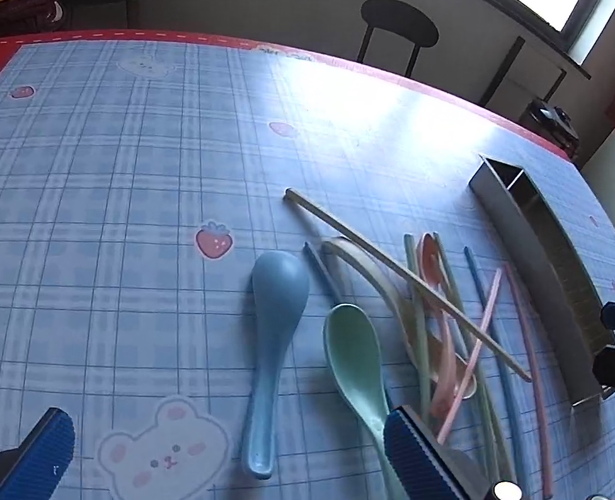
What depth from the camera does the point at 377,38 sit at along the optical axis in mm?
1183

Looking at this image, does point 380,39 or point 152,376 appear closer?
point 152,376

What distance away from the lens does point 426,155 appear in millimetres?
436

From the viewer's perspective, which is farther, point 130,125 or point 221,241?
point 130,125

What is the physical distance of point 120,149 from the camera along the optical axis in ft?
0.922

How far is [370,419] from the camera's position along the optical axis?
7.91 inches

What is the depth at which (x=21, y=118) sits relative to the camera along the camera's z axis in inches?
10.66

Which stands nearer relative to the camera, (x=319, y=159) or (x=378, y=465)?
(x=378, y=465)

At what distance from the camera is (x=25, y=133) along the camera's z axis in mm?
260

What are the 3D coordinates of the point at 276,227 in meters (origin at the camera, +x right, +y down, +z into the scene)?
(-0.022, -0.016, 0.281)

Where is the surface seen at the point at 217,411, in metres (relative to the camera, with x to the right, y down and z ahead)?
(-0.046, 0.085, 0.188)

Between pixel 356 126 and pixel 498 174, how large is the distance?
0.184 metres

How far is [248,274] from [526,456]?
10.13 inches

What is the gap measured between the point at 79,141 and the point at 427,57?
1.395m

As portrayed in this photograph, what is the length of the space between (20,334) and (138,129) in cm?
20.2

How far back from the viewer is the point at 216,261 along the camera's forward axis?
0.805 feet

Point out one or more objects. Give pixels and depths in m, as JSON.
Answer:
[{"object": "mint-green plastic spoon", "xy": [356, 360], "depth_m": 0.222}]

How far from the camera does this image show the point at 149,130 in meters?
0.305
